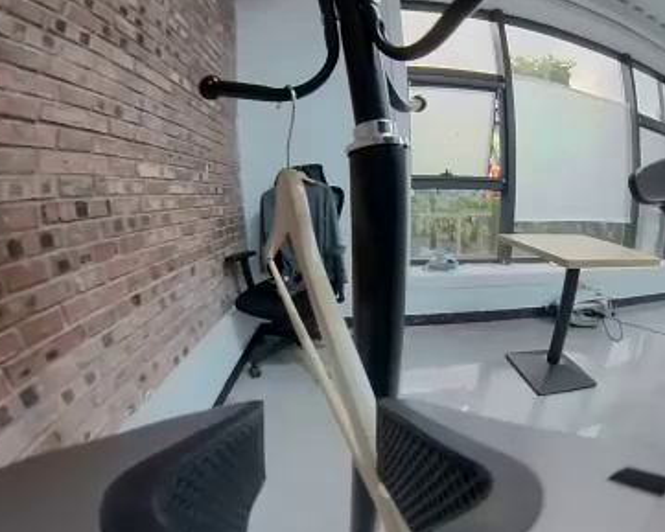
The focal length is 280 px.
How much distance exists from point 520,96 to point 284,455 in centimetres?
323.7

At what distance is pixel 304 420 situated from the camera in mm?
1150

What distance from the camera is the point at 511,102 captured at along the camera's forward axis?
206.8 cm

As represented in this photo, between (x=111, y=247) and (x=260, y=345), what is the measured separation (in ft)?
4.271

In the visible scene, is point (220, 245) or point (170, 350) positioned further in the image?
point (220, 245)

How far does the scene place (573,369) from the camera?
1260 millimetres

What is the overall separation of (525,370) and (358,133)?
173.5cm

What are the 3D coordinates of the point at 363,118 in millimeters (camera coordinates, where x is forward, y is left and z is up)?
(210, -26, 120)

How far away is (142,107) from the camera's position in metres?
0.770

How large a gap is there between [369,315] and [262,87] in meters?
0.223

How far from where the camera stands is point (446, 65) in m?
2.026

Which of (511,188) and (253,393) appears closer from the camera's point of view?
(253,393)

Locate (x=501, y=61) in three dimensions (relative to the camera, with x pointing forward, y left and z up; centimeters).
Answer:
(198.9, -155.6, 188.7)

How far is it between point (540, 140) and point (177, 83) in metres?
2.912

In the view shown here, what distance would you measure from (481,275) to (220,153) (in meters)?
2.039

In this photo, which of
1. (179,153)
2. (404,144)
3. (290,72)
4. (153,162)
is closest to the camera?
(404,144)

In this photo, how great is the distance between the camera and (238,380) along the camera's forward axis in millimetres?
1469

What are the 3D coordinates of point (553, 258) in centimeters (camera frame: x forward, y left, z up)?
(97.6, -91.6, 3.5)

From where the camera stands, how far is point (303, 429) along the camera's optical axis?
1094mm

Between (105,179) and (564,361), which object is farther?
(564,361)

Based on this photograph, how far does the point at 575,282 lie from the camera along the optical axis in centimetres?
120.7

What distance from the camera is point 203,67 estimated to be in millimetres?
1194

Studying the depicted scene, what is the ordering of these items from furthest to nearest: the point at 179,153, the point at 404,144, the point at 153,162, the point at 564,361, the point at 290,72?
the point at 290,72, the point at 564,361, the point at 179,153, the point at 153,162, the point at 404,144
